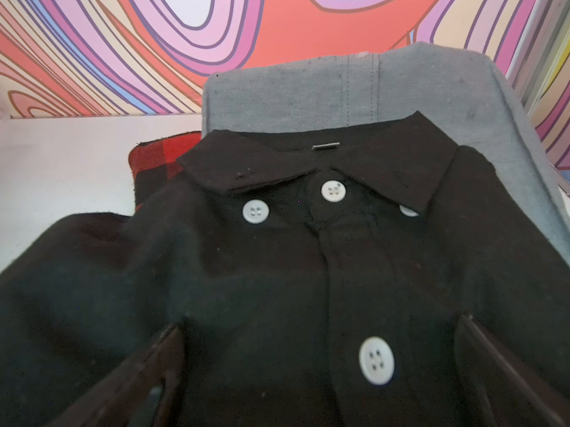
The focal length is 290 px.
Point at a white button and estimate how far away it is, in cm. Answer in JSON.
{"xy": [376, 358], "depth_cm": 9.1}
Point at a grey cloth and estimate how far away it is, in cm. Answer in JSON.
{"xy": [334, 92], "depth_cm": 22.9}
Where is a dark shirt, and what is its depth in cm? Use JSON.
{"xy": [277, 293], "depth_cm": 10.2}
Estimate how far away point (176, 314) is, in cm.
9.7
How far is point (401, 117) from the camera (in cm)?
22.8
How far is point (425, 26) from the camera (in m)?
0.39
